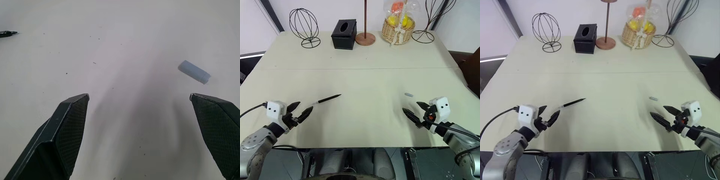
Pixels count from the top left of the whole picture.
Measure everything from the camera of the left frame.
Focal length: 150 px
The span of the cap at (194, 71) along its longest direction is 32mm.
